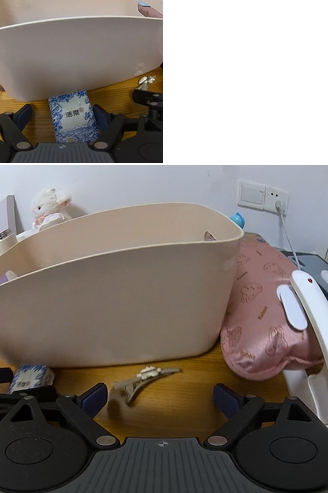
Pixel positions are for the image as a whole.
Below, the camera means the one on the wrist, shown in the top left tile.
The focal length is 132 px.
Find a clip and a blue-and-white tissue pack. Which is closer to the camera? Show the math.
Clip: pixel (146, 81), depth ≈ 17.7 cm
Blue-and-white tissue pack: pixel (74, 117), depth ≈ 13.3 cm
Comparison: 13.3 < 17.7
Closer to the camera: blue-and-white tissue pack
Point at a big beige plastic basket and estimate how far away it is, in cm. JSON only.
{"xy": [62, 51], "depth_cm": 9.7}
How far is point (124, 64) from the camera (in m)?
0.139
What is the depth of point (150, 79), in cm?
17.9
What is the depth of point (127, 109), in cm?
16.1
